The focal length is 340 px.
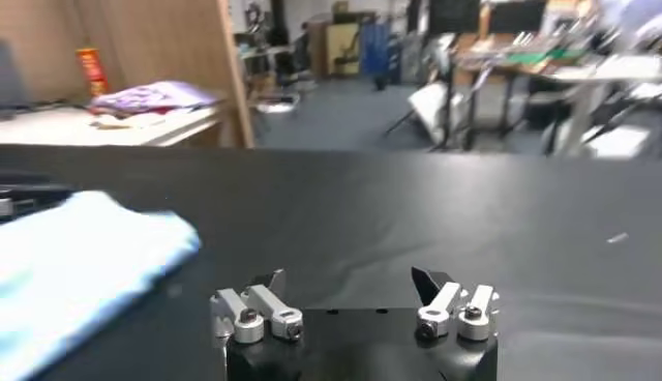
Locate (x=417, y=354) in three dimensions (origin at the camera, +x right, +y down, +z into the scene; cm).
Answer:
(3.3, 6.3, 13.4)

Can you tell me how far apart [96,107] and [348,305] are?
956mm

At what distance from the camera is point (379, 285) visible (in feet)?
1.091

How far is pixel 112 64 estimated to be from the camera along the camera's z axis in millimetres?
1434

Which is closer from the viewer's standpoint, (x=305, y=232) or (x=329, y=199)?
(x=305, y=232)

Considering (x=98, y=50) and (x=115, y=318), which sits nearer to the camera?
(x=115, y=318)

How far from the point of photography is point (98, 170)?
616mm

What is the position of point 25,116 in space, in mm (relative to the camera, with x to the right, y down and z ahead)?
(-961, -248, 1055)

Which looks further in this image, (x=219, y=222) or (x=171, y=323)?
(x=219, y=222)

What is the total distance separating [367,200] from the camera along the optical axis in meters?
0.504

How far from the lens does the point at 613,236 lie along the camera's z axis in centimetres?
40.9

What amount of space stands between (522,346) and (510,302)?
2.00 inches

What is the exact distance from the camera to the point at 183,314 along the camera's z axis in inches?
11.75

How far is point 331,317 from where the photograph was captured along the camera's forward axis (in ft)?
0.529

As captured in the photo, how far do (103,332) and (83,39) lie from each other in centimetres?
158.6

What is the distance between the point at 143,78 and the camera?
1468 millimetres

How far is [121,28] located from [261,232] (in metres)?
1.434

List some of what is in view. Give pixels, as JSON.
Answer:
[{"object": "shirt", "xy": [72, 269]}]
